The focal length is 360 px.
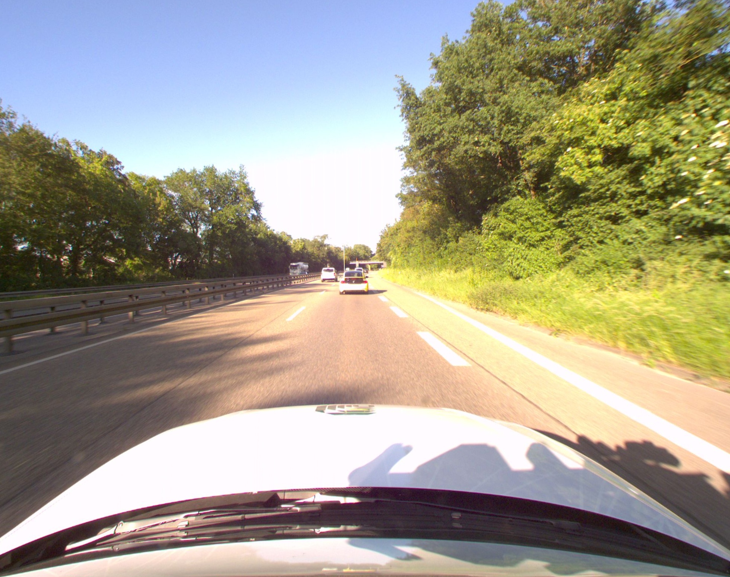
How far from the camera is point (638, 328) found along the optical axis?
6.75 m

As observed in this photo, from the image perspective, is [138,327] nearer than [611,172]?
Yes

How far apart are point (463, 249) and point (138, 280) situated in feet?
108

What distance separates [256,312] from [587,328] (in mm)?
9849

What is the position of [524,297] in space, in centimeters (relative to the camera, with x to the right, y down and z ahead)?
(484, 26, 1146)

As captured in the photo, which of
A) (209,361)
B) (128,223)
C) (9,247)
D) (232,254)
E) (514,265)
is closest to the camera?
(209,361)

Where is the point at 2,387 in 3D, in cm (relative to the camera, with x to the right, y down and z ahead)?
(-486, 130, 457)

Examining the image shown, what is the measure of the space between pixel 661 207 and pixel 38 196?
111ft

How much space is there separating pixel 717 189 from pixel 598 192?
4.78 metres

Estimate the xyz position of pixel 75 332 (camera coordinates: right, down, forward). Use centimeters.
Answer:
(-810, 120, 960)

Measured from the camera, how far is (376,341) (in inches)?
301

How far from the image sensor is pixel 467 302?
14.9 metres

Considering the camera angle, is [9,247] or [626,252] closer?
[626,252]

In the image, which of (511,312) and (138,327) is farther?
(511,312)

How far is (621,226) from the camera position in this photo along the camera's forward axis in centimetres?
1317

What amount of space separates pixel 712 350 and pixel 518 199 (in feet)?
58.1

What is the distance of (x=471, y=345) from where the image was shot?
738 cm

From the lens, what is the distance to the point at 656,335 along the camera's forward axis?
628 centimetres

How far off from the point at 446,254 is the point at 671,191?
22.9 metres

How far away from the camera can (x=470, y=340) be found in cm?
795

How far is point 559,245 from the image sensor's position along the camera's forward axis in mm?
18321

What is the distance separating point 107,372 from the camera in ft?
17.1

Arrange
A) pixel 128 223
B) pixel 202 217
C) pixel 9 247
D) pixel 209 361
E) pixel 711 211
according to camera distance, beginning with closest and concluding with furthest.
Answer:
pixel 209 361, pixel 711 211, pixel 9 247, pixel 128 223, pixel 202 217
